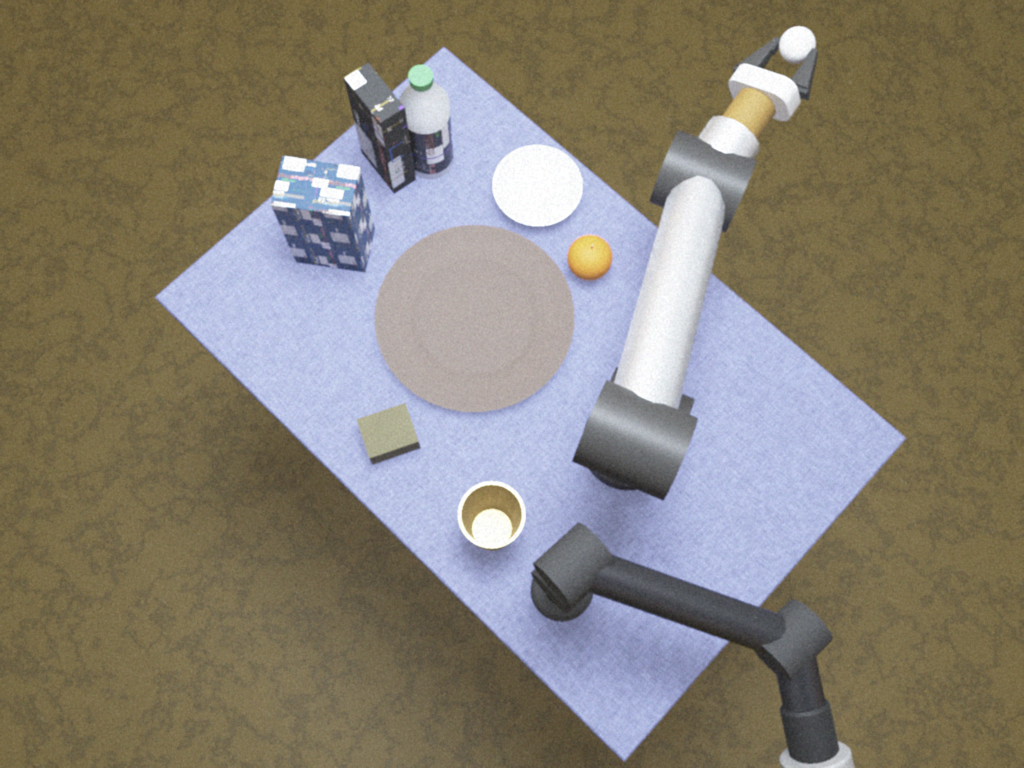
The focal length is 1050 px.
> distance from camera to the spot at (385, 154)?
137 cm from the camera.
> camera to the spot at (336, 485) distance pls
225 cm from the camera.
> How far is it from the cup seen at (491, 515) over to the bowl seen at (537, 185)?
Approximately 47 cm.
